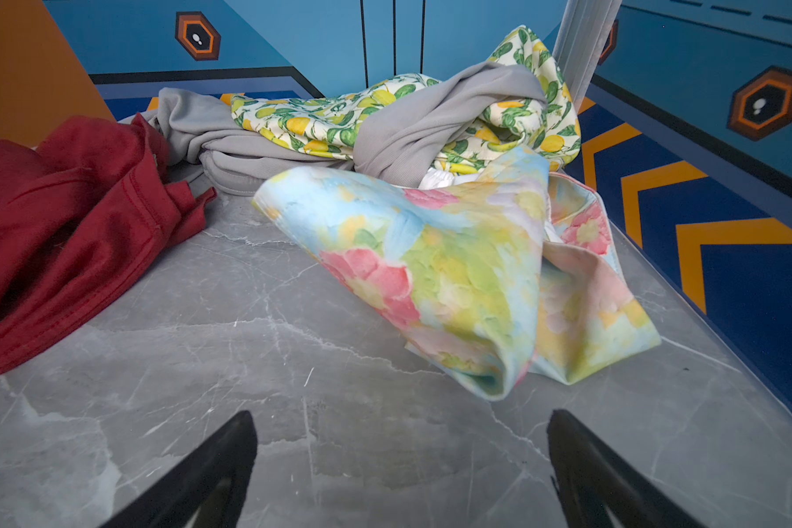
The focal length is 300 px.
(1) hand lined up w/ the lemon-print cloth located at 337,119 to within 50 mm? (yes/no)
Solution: No.
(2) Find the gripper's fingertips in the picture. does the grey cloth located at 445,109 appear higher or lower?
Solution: Higher.
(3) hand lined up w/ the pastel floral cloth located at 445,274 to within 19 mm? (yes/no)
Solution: No.
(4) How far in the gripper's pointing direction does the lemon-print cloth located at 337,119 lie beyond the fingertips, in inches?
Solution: Approx. 9.9 in.
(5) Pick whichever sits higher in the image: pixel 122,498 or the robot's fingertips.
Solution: The robot's fingertips.
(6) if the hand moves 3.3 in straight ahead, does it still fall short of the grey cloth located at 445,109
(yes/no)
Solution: Yes.
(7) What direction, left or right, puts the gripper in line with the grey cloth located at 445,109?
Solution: Right.
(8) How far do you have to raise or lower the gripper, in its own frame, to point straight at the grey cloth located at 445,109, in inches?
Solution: Up 3.1 in.
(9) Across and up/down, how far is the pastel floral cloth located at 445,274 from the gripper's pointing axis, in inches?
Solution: Right 0.7 in / up 1.3 in.
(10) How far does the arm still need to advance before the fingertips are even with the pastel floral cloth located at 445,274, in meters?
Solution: Approx. 0.033 m.
